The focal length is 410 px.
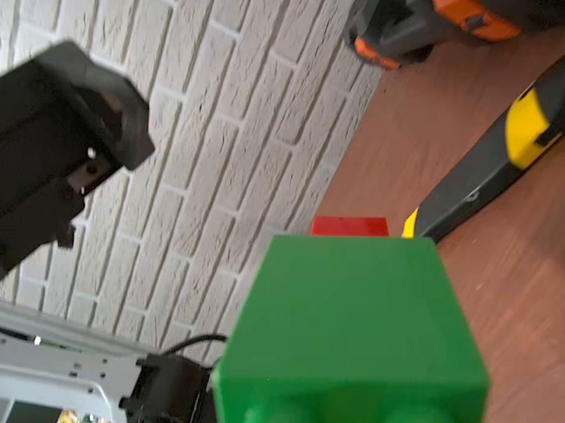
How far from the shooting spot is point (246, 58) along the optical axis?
63.4 centimetres

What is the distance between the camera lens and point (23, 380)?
1.611ft

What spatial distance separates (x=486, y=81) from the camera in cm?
27.7

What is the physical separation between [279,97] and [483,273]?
19.60 inches

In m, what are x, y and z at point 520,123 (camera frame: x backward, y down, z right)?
(-0.202, -0.044, 0.126)

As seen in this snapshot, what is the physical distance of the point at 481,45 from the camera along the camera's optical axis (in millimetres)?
278

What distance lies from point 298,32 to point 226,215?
0.29 metres

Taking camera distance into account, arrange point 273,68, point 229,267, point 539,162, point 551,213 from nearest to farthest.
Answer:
point 551,213, point 539,162, point 273,68, point 229,267

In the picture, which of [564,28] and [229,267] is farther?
[229,267]

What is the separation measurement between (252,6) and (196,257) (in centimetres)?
38.9

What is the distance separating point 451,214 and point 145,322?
2.297 feet

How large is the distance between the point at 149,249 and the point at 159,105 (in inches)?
9.15

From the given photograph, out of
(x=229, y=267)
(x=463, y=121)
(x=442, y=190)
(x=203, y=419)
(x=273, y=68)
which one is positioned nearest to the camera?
(x=442, y=190)

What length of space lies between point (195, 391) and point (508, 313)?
457 mm

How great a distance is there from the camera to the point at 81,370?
1.670 feet

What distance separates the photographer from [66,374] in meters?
0.50

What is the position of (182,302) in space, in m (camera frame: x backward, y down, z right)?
(-0.792, 0.161, -0.179)

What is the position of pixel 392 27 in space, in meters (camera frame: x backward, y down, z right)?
(-0.383, -0.159, 0.105)

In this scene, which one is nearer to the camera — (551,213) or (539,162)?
(551,213)

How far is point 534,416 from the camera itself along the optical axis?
0.469ft

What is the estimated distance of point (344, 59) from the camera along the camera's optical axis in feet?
2.05

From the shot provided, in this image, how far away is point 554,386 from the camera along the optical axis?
0.14 meters

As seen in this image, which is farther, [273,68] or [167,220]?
[167,220]
